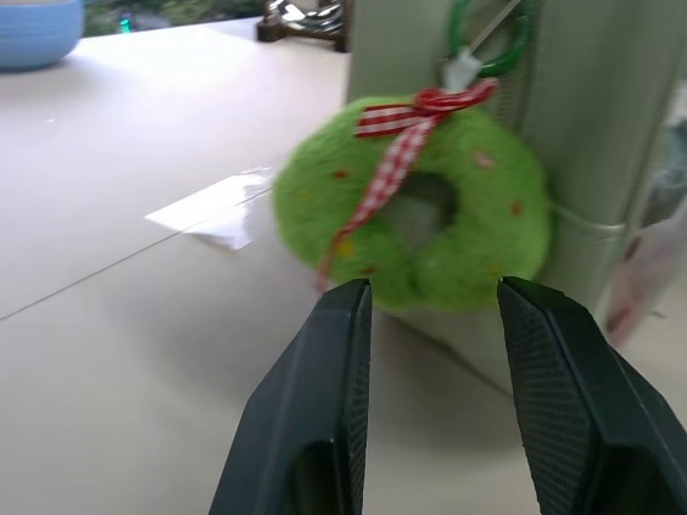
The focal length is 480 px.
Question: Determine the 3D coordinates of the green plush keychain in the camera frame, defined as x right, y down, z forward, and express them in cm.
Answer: (-1.4, -2.0, 12.8)

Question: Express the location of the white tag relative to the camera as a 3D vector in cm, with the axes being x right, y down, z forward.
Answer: (1.8, -4.8, 12.2)

